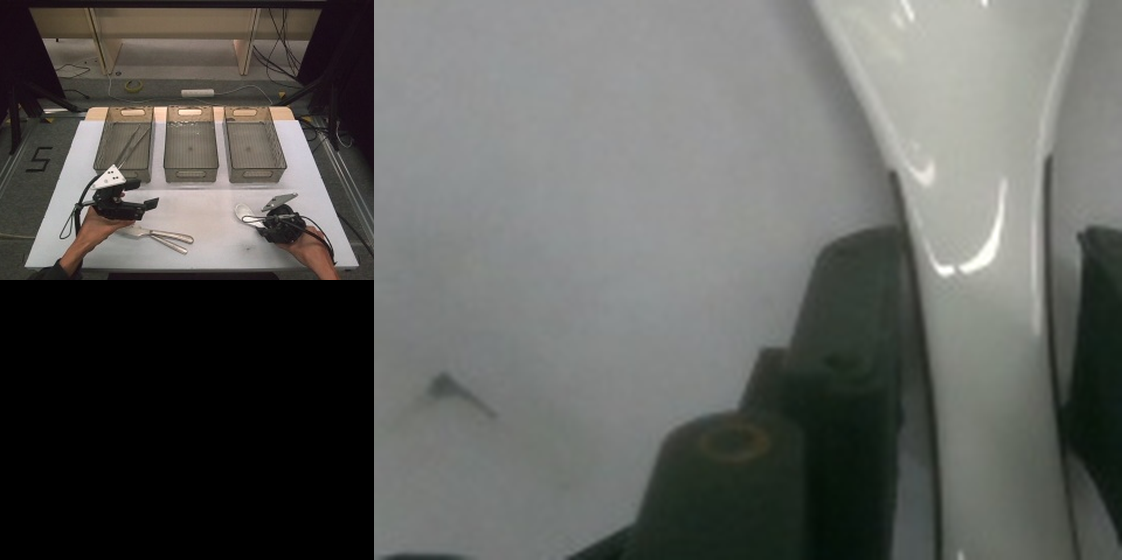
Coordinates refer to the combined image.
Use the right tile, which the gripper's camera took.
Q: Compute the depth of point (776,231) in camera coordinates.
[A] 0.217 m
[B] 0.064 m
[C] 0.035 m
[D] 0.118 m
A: D
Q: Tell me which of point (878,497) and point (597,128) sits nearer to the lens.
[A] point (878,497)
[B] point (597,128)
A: A
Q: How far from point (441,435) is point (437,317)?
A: 0.015 m
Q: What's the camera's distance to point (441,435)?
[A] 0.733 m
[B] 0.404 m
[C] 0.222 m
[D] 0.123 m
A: D
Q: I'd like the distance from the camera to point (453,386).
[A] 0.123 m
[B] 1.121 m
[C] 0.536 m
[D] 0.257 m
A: A
